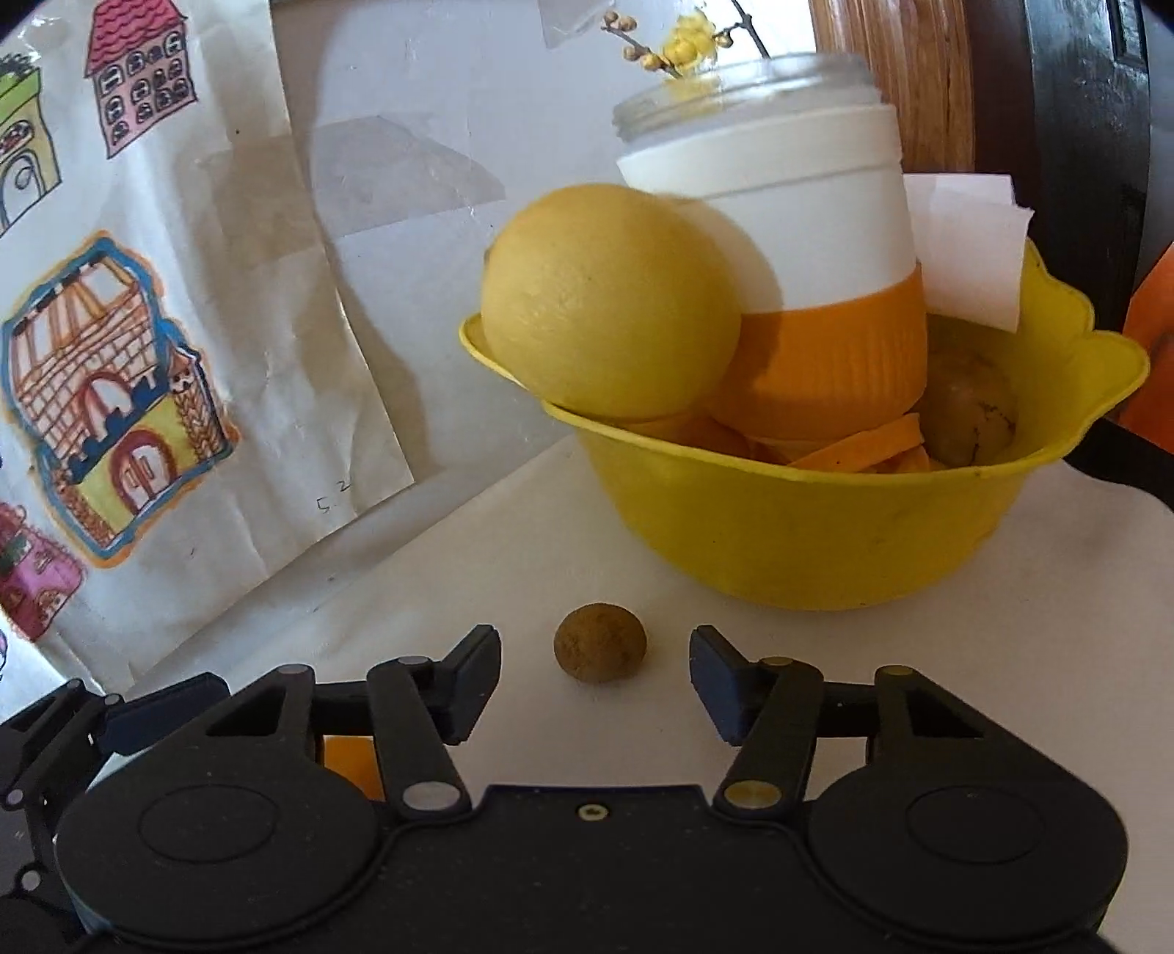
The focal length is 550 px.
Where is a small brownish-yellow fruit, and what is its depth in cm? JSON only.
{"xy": [601, 643], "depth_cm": 17.0}
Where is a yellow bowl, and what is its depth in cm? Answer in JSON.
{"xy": [772, 534], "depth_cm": 12.6}
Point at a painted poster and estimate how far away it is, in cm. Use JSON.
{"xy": [193, 419], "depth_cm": 15.6}
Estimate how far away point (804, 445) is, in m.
0.148
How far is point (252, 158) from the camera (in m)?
0.129
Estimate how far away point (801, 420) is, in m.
0.140
